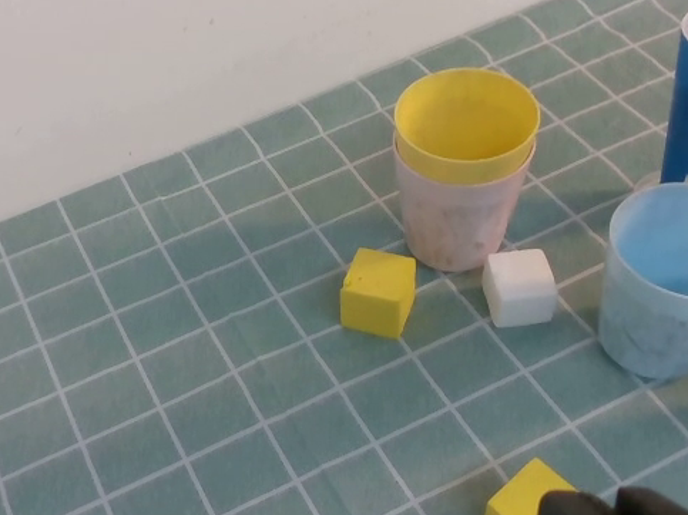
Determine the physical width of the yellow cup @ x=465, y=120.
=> Approximately 3.0in
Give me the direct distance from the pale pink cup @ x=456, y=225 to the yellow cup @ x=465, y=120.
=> Approximately 2.5in
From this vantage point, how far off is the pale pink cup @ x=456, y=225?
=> Approximately 19.7in
